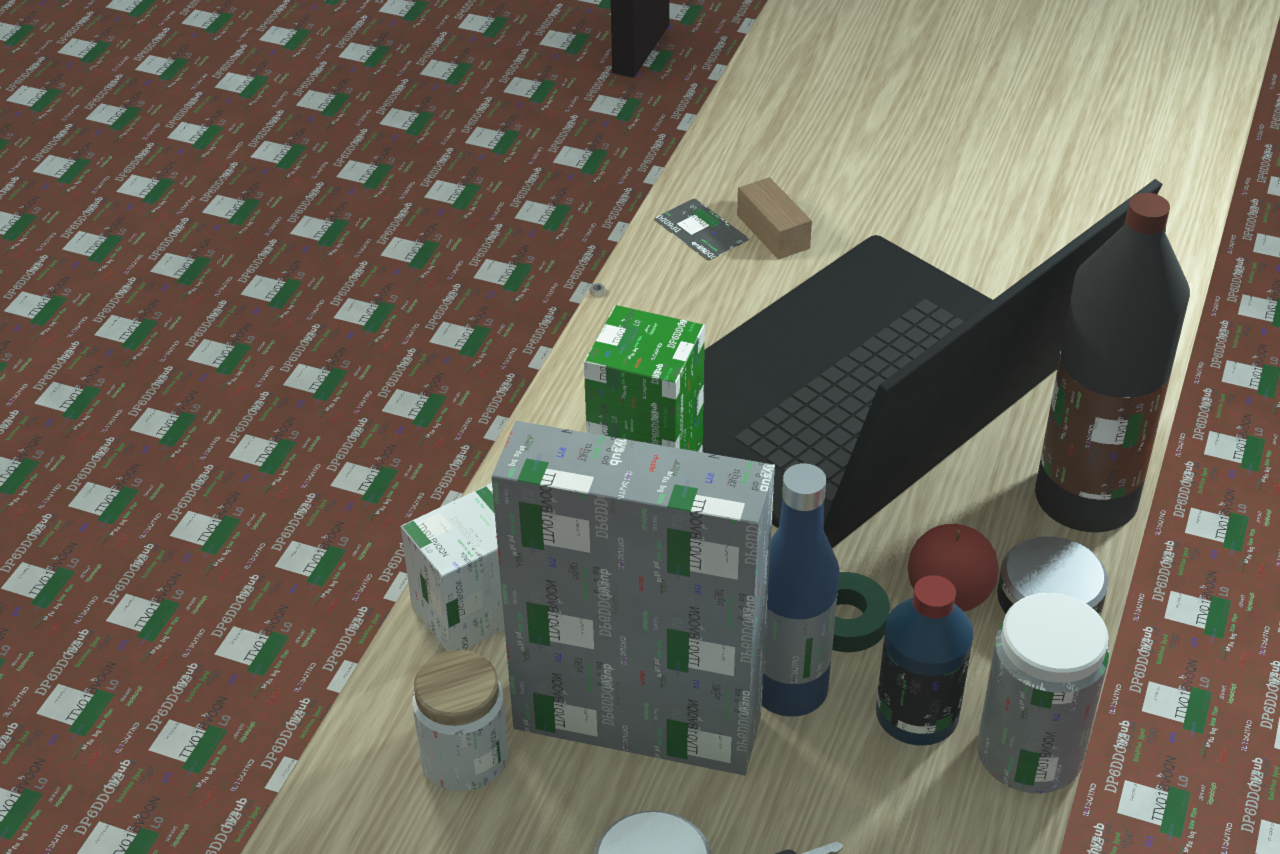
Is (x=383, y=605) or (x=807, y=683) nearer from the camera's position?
(x=807, y=683)

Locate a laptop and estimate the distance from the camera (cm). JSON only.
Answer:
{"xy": [860, 337], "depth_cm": 179.8}

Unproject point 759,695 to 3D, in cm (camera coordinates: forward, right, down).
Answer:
(146.0, 9.0, 20.2)

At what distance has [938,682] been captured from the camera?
4.677ft

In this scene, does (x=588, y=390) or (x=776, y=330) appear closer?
(x=588, y=390)

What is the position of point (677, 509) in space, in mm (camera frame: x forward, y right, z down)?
(1277, 25, 54)

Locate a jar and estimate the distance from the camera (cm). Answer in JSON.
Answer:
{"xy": [1042, 692], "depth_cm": 135.8}

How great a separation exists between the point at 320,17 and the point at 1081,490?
7.023 ft

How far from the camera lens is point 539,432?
4.361 feet

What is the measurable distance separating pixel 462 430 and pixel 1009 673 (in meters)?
1.37

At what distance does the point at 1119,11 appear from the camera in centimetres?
221.8

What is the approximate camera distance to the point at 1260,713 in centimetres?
227.6

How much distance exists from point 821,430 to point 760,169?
403 mm

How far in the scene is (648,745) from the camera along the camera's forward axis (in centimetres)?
146.2

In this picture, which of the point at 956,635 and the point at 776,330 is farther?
the point at 776,330

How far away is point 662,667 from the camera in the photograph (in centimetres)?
139.4

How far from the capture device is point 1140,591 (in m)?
2.41

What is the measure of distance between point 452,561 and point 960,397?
0.44 metres

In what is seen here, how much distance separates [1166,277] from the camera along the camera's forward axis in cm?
146.9
